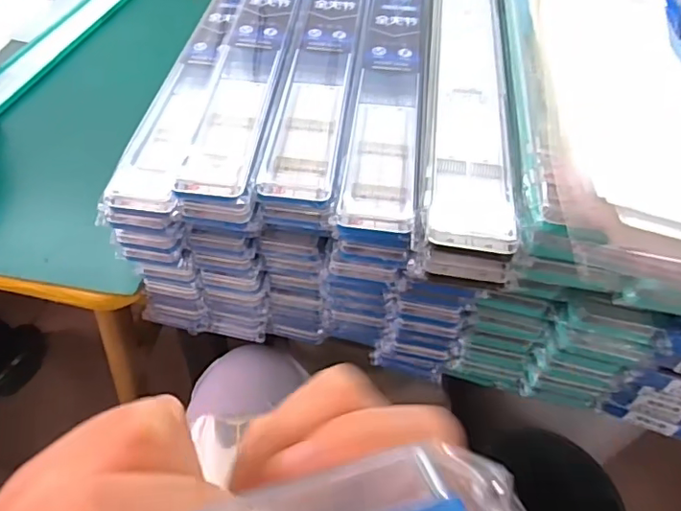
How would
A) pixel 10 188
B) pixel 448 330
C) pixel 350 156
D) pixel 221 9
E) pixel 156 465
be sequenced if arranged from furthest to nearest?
1. pixel 10 188
2. pixel 221 9
3. pixel 448 330
4. pixel 350 156
5. pixel 156 465

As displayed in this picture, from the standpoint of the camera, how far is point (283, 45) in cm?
49.8

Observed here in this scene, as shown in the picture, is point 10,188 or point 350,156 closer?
point 350,156

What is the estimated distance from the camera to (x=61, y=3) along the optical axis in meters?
0.81

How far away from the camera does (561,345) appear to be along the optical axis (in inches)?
17.15

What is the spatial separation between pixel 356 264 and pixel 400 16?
27.3 centimetres

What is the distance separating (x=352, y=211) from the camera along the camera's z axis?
1.288 ft

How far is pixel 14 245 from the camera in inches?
26.93

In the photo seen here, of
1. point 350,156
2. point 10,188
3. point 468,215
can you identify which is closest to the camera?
point 468,215

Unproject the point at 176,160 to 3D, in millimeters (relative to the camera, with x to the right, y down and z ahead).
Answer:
(-128, -75, 412)

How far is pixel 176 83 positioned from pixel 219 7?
0.433 feet

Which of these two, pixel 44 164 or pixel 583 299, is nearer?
pixel 583 299

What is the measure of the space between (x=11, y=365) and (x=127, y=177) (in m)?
0.93

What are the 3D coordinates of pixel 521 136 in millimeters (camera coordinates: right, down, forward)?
(120, -82, 378)

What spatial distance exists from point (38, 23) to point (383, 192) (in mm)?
694

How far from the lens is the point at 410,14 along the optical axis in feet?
1.78

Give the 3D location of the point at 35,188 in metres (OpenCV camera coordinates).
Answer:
(-0.411, -0.091, 0.697)

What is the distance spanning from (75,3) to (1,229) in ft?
1.30

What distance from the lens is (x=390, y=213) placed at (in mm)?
394

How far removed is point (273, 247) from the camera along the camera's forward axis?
0.47m

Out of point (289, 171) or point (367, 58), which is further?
point (367, 58)

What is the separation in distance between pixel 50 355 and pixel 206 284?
87.9 centimetres

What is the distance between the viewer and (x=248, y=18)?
52.0 centimetres
